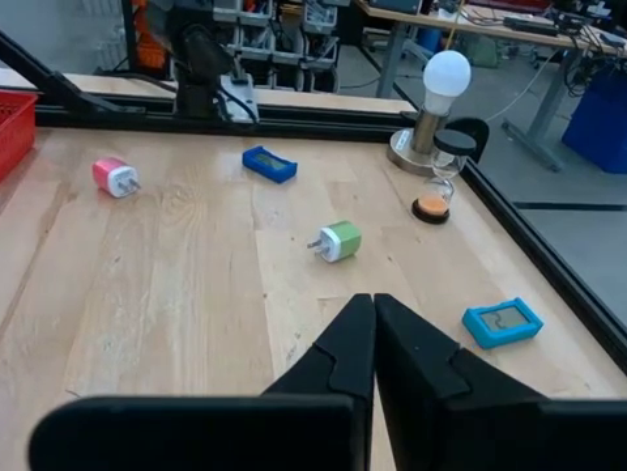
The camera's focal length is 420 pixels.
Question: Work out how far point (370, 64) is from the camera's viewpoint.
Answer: About 3583 millimetres.

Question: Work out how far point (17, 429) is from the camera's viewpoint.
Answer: About 259 millimetres.

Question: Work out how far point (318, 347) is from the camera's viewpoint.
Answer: About 74 millimetres.

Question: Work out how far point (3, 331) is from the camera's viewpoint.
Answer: About 310 millimetres.

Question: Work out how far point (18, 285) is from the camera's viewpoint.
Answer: About 344 millimetres.

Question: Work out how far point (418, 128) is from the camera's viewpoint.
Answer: About 577 millimetres.

